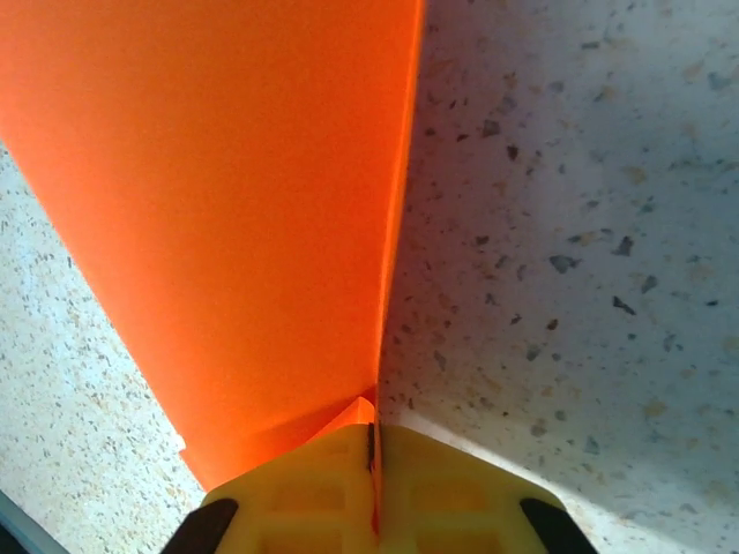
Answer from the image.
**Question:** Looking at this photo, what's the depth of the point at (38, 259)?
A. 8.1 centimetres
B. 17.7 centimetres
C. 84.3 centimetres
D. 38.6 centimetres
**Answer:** B.

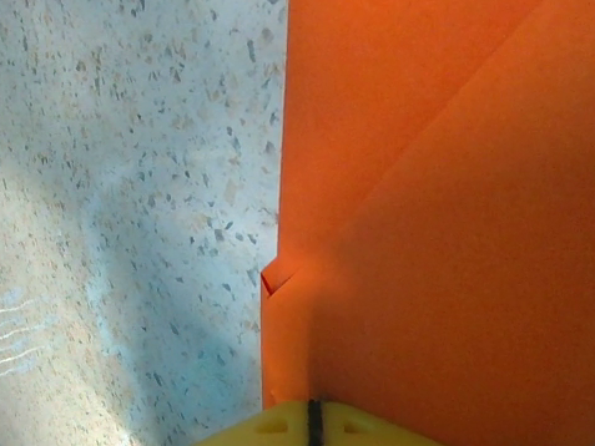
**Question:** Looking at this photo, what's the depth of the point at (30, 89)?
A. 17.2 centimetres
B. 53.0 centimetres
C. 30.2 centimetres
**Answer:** A.

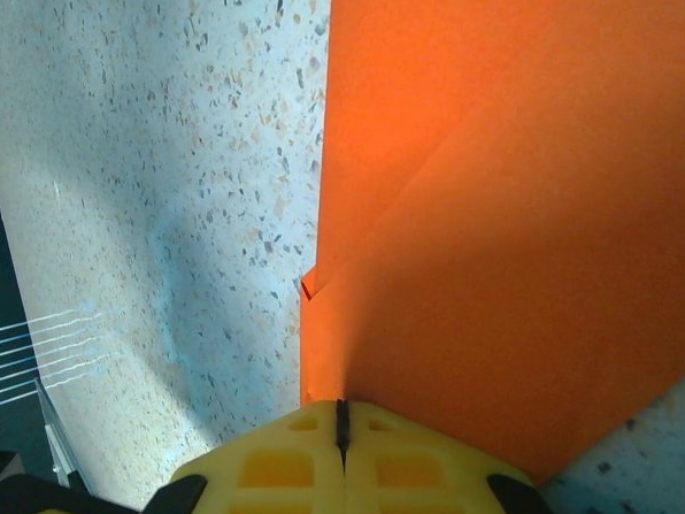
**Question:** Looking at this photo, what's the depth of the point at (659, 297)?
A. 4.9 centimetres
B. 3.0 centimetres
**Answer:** A.

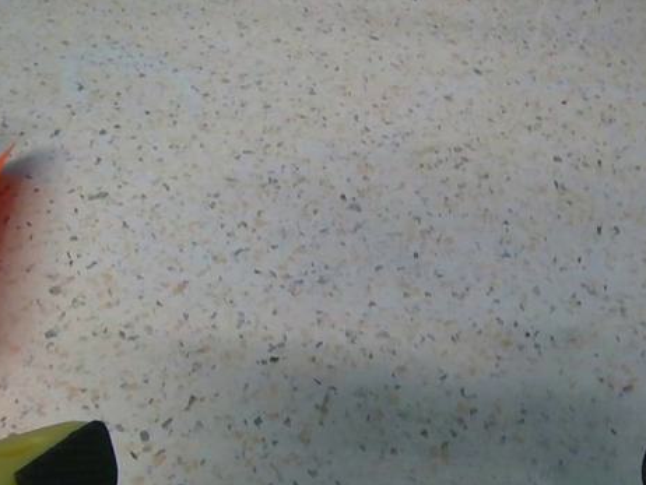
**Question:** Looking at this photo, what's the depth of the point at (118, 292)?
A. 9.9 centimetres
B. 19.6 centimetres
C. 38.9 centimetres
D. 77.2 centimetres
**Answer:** B.

